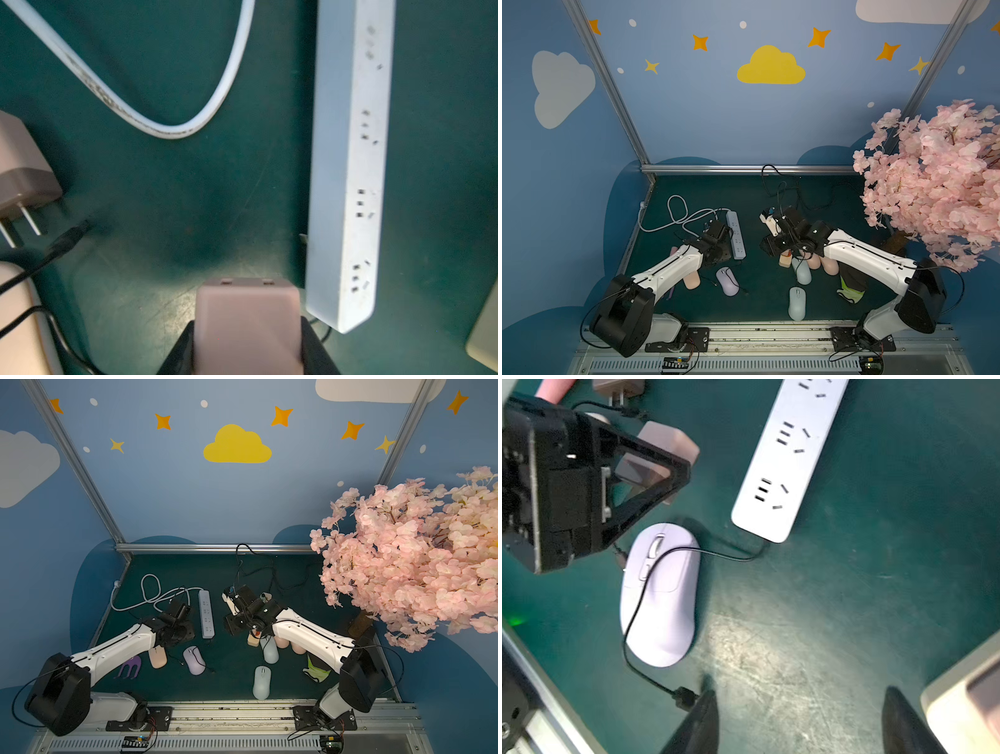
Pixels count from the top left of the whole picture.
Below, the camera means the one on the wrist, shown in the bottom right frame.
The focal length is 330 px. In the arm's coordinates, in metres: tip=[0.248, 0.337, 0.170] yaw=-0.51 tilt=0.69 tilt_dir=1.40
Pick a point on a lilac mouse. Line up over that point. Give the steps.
Lilac mouse: pixel (657, 601)
Going straight down, the gripper lands at: (858, 640)
Offset right in the image ≈ -0.152 m
Offset up in the image ≈ 0.025 m
Image right, in the arm's axes = (cos(yaw), sin(yaw)) = (cos(-0.51), sin(-0.51)) = (0.873, -0.488)
Image up, in the arm's axes = (-sin(yaw), cos(yaw)) = (0.488, 0.873)
Move = offset right × image right + offset up × image up = -0.152 × (0.873, -0.488) + 0.025 × (0.488, 0.873) = (-0.120, 0.096) m
Goal = tip + move = (0.248, 0.337) + (-0.120, 0.096) = (0.128, 0.433) m
Distance to move = √((-0.120)² + 0.096²) = 0.154 m
Lined up to begin with (within 0.02 m)? 0.154 ≥ 0.02, so no
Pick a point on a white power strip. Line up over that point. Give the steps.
White power strip: pixel (811, 389)
Going straight down, the gripper lands at: (858, 640)
Offset right in the image ≈ -0.026 m
Offset up in the image ≈ 0.172 m
Image right, in the arm's axes = (cos(yaw), sin(yaw)) = (cos(-0.51), sin(-0.51)) = (0.873, -0.488)
Image up, in the arm's axes = (-sin(yaw), cos(yaw)) = (0.488, 0.873)
Move = offset right × image right + offset up × image up = -0.026 × (0.873, -0.488) + 0.172 × (0.488, 0.873) = (0.061, 0.163) m
Goal = tip + move = (0.248, 0.337) + (0.061, 0.163) = (0.309, 0.500) m
Distance to move = √(0.061² + 0.163²) = 0.174 m
Lined up to begin with (within 0.02 m)? 0.174 ≥ 0.02, so no
